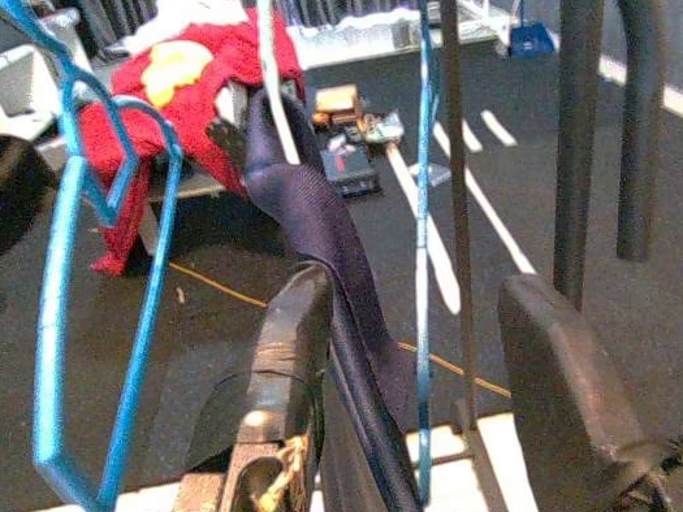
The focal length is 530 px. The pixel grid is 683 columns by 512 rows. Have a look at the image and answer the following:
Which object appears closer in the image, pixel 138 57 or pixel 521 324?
pixel 521 324

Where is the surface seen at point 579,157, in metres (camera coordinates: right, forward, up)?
(0.104, 0.221, 0.043)

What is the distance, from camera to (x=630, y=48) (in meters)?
0.200

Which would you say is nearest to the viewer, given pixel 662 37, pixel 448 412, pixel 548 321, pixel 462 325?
pixel 548 321

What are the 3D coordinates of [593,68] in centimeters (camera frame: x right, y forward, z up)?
(9.9, 19.7, 7.4)

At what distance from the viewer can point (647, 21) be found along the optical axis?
191 mm

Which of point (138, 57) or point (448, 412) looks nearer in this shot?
point (448, 412)

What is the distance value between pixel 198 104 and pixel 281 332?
4.100ft

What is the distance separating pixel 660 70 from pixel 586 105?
0.103 ft

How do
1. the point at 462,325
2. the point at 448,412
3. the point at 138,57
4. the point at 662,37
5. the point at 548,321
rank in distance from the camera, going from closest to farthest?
the point at 548,321, the point at 662,37, the point at 462,325, the point at 448,412, the point at 138,57

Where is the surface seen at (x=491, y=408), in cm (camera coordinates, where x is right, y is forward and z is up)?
(27.2, 94.8, -27.7)

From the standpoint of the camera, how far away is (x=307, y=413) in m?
0.070

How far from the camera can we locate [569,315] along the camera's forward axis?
0.083 m

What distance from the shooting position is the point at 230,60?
130.8 centimetres

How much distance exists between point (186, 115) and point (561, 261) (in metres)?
1.138

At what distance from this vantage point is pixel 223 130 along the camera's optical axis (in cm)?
111.4

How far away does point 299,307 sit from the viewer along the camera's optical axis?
0.086 meters

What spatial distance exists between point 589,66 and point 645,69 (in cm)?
2.4

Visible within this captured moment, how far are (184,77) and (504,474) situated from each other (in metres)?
1.141

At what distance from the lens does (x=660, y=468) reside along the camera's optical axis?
2.40 inches

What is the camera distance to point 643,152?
210 millimetres

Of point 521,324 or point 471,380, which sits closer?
point 521,324
